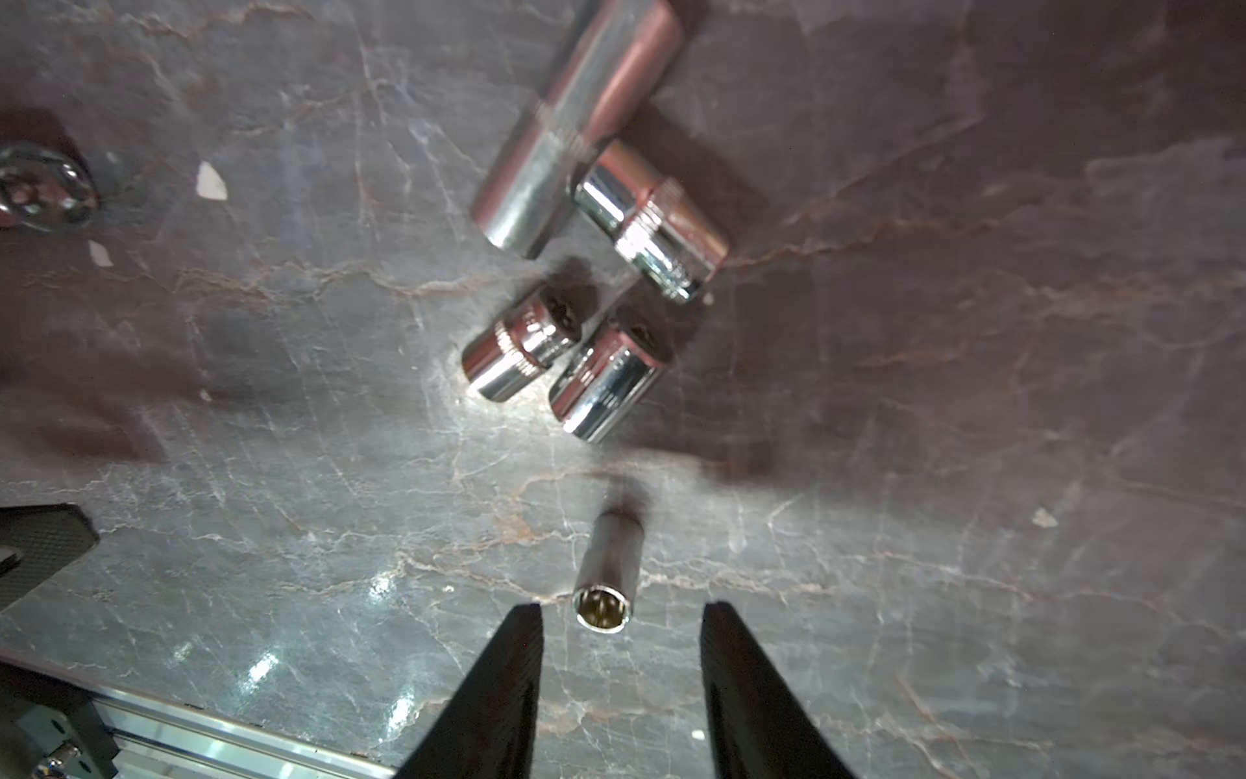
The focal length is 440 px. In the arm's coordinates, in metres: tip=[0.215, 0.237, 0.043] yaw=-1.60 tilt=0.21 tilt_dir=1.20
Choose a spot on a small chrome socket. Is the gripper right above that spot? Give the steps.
Small chrome socket: at (607, 570)
Where the gripper would land: (630, 569)
Offset right in the picture ≈ -0.006 m
Offset up in the picture ≈ -0.001 m
Picture right, in the arm's axes = (cos(yaw), sin(yaw)) = (cos(-1.60), sin(-1.60)) = (-0.029, -1.000)
Picture up, in the arm's axes = (-sin(yaw), cos(yaw)) = (1.000, -0.029)
Move = offset right × picture right + offset up × picture up = -0.006 × (-0.029, -1.000) + (-0.001) × (1.000, -0.029) = (-0.001, 0.006) m
New position = tip + move = (0.215, 0.237) + (-0.001, 0.006) = (0.214, 0.243) m
Length of the move = √((-0.001)² + 0.006²) = 0.006 m
Lined up (within 0.02 m)? 0.006 < 0.02, so yes
